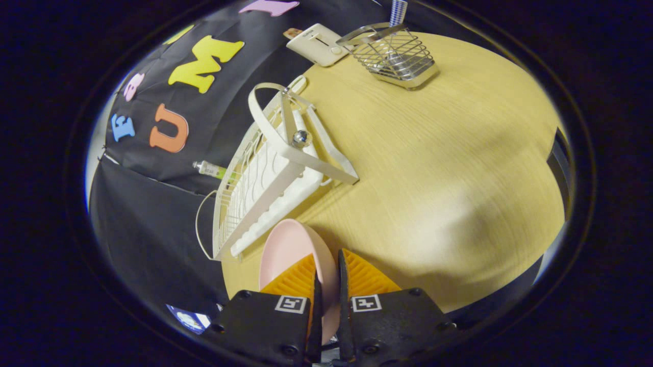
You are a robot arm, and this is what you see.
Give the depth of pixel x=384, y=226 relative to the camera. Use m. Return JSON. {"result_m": 0.129}
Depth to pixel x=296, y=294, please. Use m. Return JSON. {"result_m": 0.069}
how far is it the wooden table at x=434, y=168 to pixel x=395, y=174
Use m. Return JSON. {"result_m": 0.036}
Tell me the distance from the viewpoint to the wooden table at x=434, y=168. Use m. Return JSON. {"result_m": 0.115}
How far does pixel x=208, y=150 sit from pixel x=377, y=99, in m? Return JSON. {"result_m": 0.938}
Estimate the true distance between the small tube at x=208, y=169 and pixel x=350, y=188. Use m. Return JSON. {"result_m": 0.655}
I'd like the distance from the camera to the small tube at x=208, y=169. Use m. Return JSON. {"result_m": 0.542}
